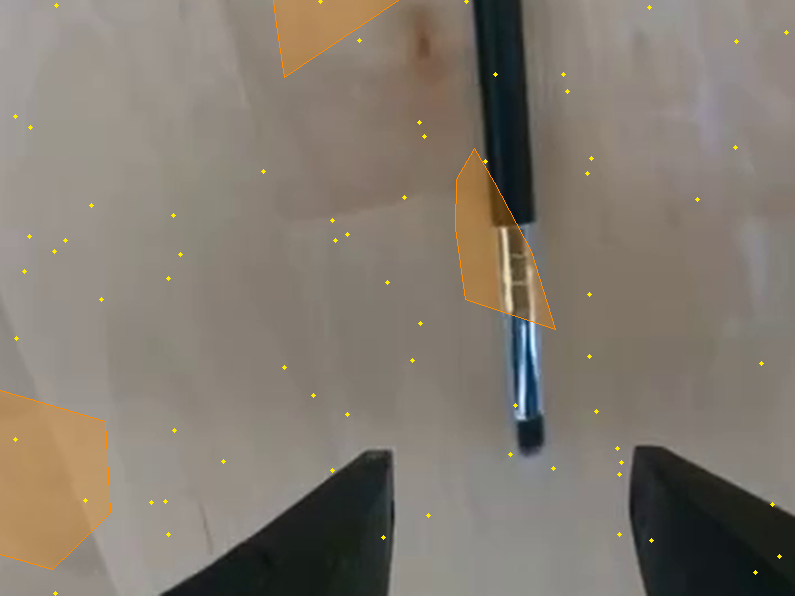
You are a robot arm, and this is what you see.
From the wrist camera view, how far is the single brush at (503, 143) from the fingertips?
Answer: It's 0.048 m.
